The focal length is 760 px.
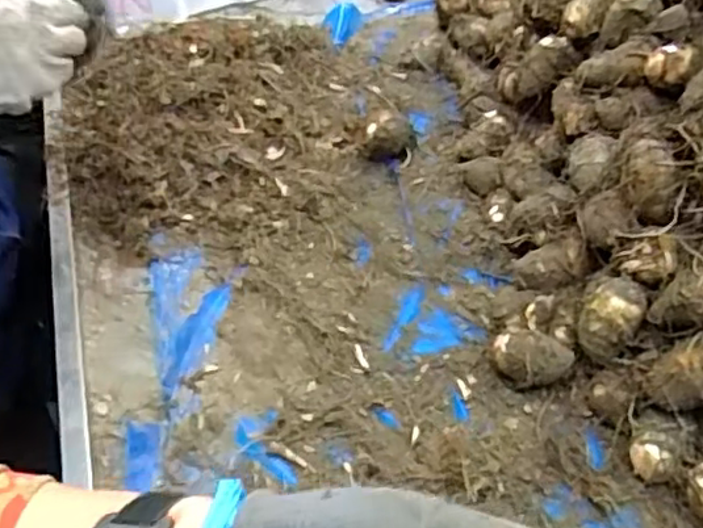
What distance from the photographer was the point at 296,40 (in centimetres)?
94.3

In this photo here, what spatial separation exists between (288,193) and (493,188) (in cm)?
20.2

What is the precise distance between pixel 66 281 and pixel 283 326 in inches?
8.33

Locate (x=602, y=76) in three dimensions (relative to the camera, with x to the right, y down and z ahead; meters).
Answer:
(0.204, -0.152, 0.613)

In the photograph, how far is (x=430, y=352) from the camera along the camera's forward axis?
0.60 m

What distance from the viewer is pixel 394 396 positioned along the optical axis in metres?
0.57

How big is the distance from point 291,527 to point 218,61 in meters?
0.71

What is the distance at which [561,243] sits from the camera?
0.59 m

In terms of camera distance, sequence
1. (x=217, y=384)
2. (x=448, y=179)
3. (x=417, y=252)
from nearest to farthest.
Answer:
(x=217, y=384), (x=417, y=252), (x=448, y=179)

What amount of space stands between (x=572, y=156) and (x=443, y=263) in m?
0.14

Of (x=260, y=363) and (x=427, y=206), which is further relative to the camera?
(x=427, y=206)

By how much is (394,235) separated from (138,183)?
10.43 inches

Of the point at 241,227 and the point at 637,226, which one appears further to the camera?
the point at 241,227

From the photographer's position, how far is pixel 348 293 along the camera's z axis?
0.65 m

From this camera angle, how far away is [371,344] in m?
0.61

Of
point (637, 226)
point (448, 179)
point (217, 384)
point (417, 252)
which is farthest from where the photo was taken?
point (448, 179)

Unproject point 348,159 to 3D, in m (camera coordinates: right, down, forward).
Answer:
(-0.003, -0.109, 0.795)

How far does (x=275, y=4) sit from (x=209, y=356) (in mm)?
685

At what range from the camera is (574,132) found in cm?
63.3

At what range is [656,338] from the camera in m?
0.52

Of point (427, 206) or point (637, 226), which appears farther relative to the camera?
point (427, 206)

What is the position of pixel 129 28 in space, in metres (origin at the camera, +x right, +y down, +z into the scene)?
(-0.304, -0.324, 1.055)

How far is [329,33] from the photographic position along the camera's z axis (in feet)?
3.20
